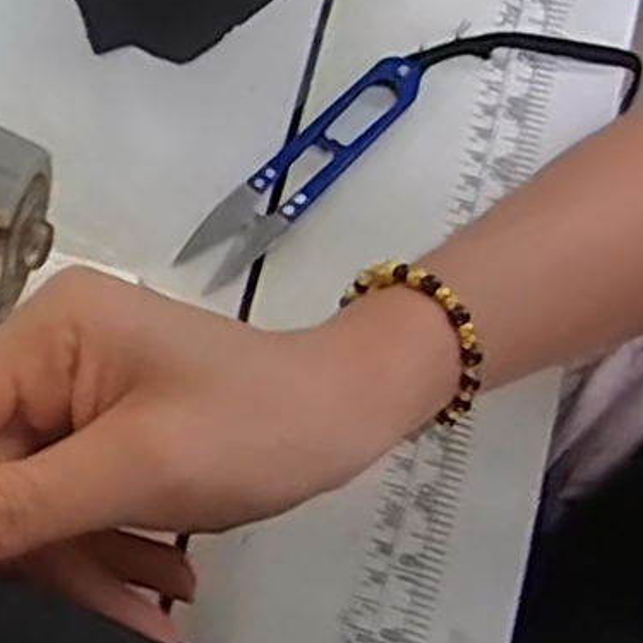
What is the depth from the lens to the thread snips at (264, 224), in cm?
42.7
